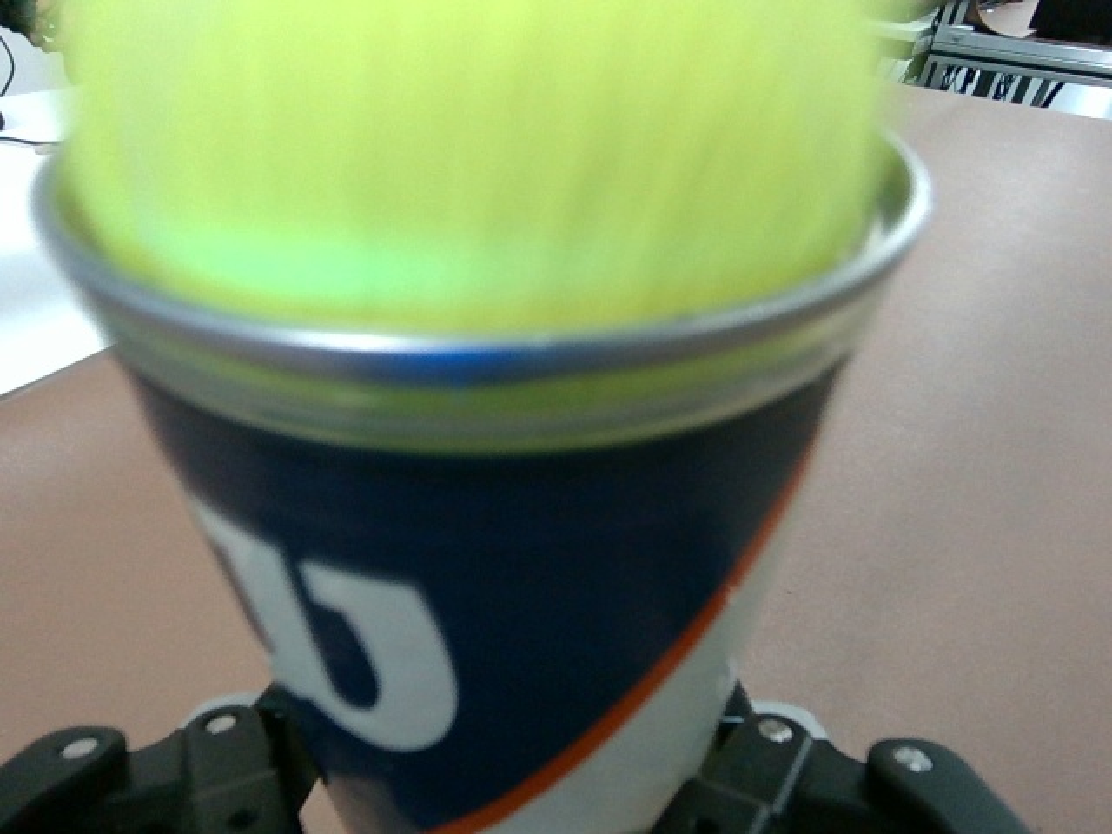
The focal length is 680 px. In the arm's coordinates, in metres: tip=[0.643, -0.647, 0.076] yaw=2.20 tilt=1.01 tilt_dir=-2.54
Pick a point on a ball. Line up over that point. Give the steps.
Ball: at (471, 157)
Spot straight below the gripper: (521, 811)
Gap right in the image ≈ -0.002 m
Gap up in the image ≈ -0.027 m (measured parallel to the ground, though from here the point appears above the landing spot)
Image right, in the arm's axes = (cos(yaw), sin(yaw)) = (cos(2.20), sin(2.20)) = (-0.589, 0.808)
Image up, in the arm's axes = (-sin(yaw), cos(yaw)) = (-0.808, -0.589)
Move = gap right · image right + gap up · image up = -0.002 · (-0.589, 0.808) + (-0.027) · (-0.808, -0.589) = (0.023, 0.014) m
Goal = tip + move = (0.643, -0.647) + (0.023, 0.014) = (0.666, -0.633) m
Length of the move = √(0.023² + 0.014²) = 0.027 m
Already lined up (within 0.02 m)? 0.027 ≥ 0.02, so no
